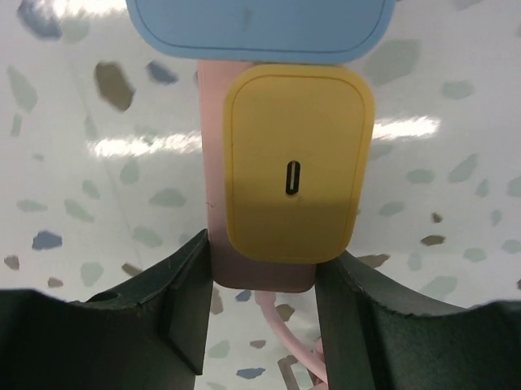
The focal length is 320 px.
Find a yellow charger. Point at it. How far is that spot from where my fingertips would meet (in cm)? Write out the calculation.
Where the fingertips would meet: pixel (263, 238), depth ≈ 14.9 cm
Yellow charger: pixel (299, 121), depth ≈ 8.2 cm
Ahead = object depth − fingertip depth = 8.2 − 14.9 = -6.7 cm
Right of the fingertips ≈ 1.0 cm
Down from the fingertips ≈ -3.8 cm
Distance = √(ahead² + right² + down²) = √((-6.7)² + 1.0² + (-3.8)²) = 7.8 cm
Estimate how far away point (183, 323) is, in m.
0.090
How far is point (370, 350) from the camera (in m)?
0.064
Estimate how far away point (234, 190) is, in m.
0.092
